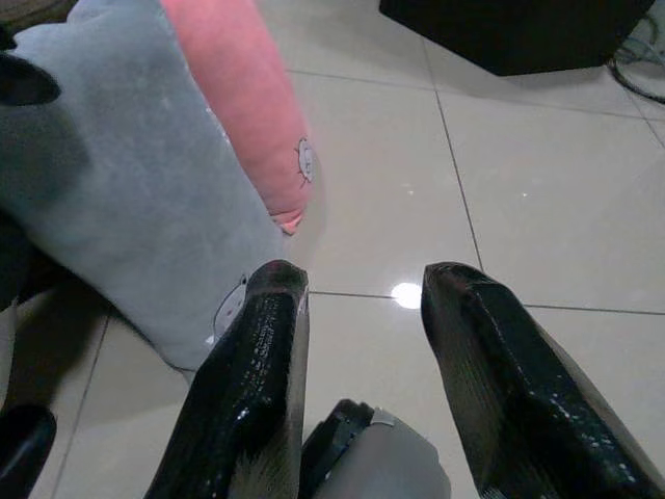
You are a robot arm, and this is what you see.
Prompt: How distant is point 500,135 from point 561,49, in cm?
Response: 29.2 cm.

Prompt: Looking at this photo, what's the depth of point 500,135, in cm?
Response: 85.0 cm.

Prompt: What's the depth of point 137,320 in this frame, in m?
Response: 0.445 m.

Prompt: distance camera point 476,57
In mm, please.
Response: 981 mm.

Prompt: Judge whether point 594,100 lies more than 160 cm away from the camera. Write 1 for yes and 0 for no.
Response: 0

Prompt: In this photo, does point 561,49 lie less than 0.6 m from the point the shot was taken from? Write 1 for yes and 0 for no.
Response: 0

